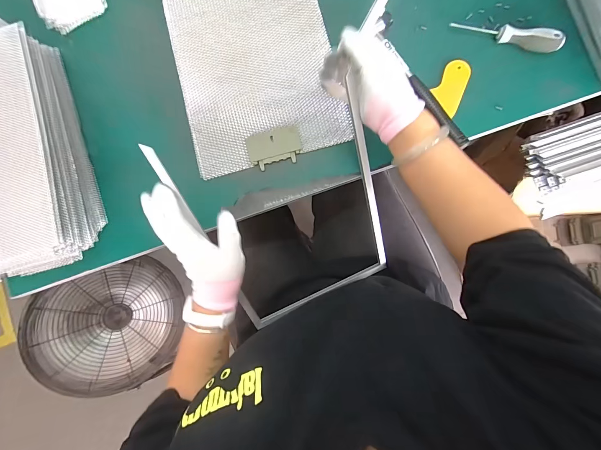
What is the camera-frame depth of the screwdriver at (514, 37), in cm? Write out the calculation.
Edges: (449, 26), (566, 36)
Real size across the view ≈ 17.6 cm
Size in pixels = √((566 - 449)² + (36 - 26)²) = 117 px
Focal length ≈ 280 px
Depth = focal length × real size / size in pixels = 280 × 17.6 / 117 = 42.1 cm
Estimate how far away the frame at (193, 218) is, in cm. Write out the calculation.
Edges: (144, 156), (356, 80)
Real size across the view ≈ 35.7 cm
Size in pixels = √((356 - 144)² + (156 - 80)²) = 225 px
Depth = focal length × real size / size in pixels = 280 × 35.7 / 225 = 44.4 cm
